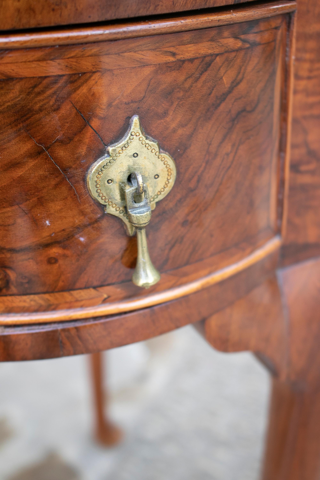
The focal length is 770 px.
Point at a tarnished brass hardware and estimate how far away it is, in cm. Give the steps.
Location: (133, 187)
Edges: (131, 118), (141, 285)
Apparent span = sqrt((141 - 131)**2 + (285 - 118)**2) = 167 px
Physical span ~ 8.3 cm
Depth = focal length * physical span / apparent span = 770 * 8.3 / 167 = 38.3 cm
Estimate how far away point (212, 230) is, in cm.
42.2
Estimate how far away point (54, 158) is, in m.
0.37
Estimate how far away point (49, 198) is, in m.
0.38
